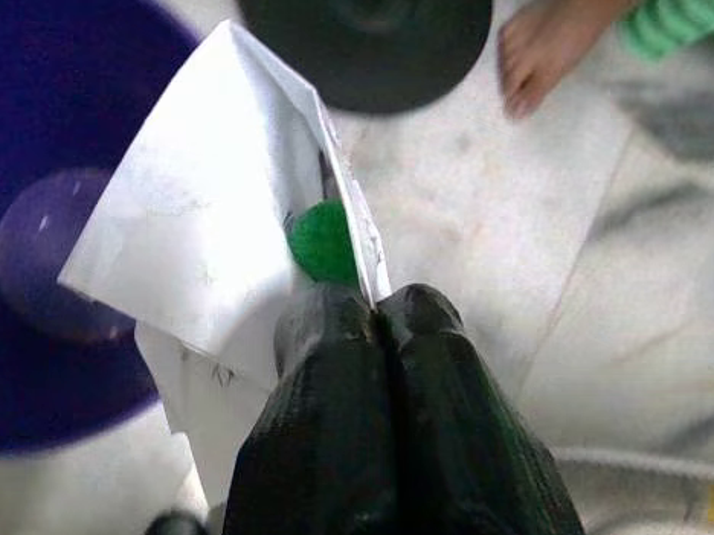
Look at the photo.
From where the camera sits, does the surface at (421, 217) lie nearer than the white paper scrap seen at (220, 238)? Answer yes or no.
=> no
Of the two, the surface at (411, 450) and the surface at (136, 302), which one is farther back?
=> the surface at (136, 302)
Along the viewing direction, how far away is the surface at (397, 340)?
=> 7.7 cm
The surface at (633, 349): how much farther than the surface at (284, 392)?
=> 71.7 cm
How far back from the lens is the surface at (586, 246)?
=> 77.0 cm
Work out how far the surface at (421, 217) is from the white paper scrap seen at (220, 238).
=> 59.8 cm
